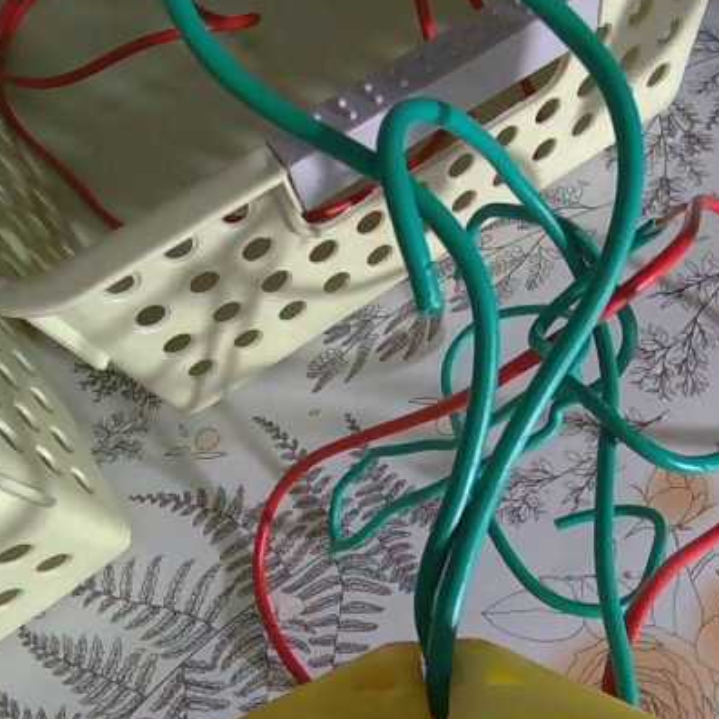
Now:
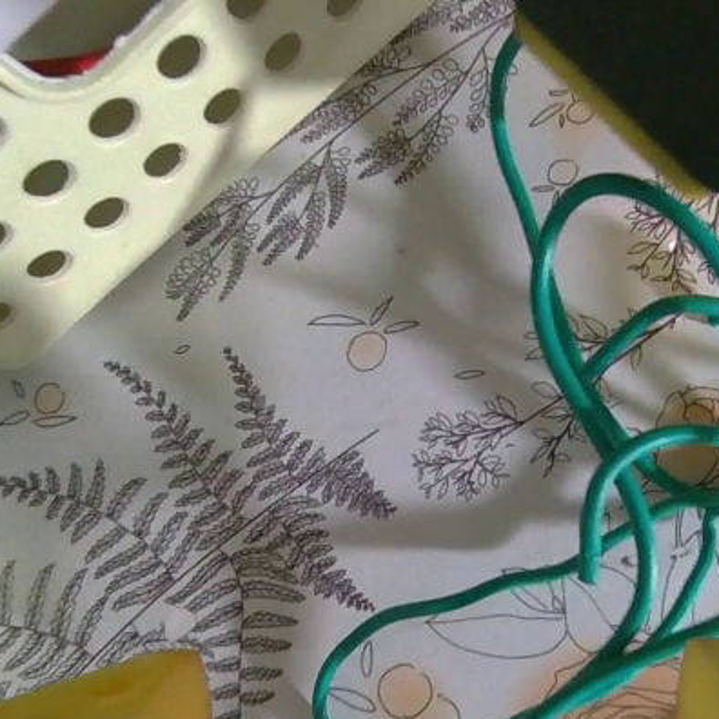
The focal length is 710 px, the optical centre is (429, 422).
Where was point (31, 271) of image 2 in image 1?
[237, 341]
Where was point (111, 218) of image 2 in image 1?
[293, 315]
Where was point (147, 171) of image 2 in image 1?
[324, 288]
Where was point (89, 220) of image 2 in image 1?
[282, 314]
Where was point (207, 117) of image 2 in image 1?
[369, 260]
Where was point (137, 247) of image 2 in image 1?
[297, 338]
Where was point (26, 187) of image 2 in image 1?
[263, 285]
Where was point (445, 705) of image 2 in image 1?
hidden
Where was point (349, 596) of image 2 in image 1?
hidden
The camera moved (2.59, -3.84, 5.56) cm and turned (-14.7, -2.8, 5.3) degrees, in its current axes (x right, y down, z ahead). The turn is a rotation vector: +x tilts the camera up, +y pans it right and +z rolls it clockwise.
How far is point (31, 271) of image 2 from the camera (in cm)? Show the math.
Match in image 1: (237, 341)
Lens distortion: small
Without the rotation = (237, 341) rotated by (14.7, 2.8, -5.3) degrees = (248, 167)
Disparity in x = 248 - 31 = 217 px
Pixels from centre = 248 - 429 = -181 px
Depth = (focal length × move right - pixels from centre × move ahead) / disparity = (710 × 2.59 - (-181) × 5.56) / 217 = (1838.9 - (-1006.36)) / 217 = 2845.26 / 217 = 13.1 cm
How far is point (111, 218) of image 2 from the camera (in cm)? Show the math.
Match in image 1: (293, 315)
Lens distortion: small
Without the rotation = (293, 315) rotated by (14.7, 2.8, -5.3) degrees = (302, 132)
Disparity in x = 302 - 111 = 191 px
Pixels from centre = 302 - 429 = -127 px
Depth = (focal length × move right - pixels from centre × move ahead) / disparity = (710 × 2.59 - (-127) × 5.56) / 191 = (1838.9 - (-706.12)) / 191 = 2545.02 / 191 = 13.3 cm
